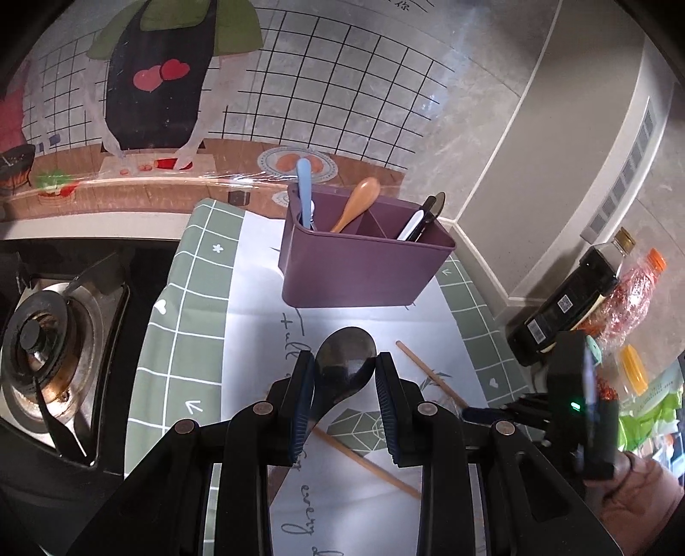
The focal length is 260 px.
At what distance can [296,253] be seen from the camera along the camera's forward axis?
23.6 centimetres

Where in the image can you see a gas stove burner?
(39, 342)

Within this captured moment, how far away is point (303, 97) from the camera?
0.27 m

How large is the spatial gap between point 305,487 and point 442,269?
1.212 ft

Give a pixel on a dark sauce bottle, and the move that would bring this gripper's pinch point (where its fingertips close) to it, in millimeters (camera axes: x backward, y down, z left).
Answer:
[570, 300], offset (-133, -20, -312)

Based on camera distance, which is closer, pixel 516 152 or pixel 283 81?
pixel 283 81

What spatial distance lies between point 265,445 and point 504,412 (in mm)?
248

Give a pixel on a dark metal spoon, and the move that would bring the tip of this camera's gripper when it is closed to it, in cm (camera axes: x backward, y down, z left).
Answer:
(347,357), offset (0.6, -0.2, -0.2)

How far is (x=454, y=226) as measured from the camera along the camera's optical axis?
467mm

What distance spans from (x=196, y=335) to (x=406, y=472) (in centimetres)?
23.6

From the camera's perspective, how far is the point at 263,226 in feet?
1.19

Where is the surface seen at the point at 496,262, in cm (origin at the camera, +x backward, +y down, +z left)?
(-38.0, -4.4, -25.1)

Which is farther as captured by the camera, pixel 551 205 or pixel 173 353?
pixel 551 205

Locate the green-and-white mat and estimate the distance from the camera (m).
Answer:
(189,325), 0.221 m

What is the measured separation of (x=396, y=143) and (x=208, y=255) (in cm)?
30.3

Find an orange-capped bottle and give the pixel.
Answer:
[634, 291]

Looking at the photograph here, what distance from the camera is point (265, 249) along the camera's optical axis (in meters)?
0.33

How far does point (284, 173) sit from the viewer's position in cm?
34.9

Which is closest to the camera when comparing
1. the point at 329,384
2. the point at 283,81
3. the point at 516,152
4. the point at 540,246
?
the point at 329,384

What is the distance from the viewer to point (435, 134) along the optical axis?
33.6cm

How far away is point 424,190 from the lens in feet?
1.36

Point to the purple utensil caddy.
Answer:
(360, 274)

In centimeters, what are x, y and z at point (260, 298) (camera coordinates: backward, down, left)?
(-28.0, 1.0, 9.2)
